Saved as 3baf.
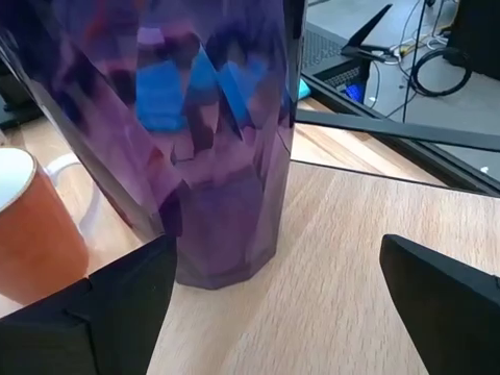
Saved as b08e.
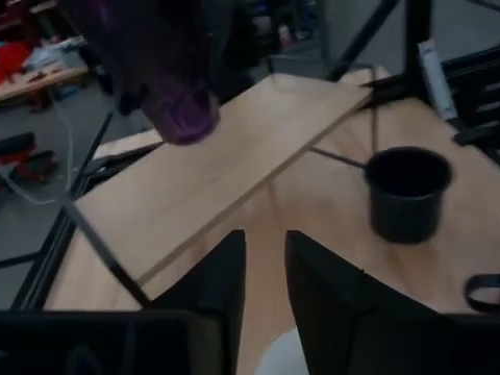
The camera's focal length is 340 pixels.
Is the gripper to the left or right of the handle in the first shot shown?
Right.

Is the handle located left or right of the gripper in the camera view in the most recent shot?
Right.

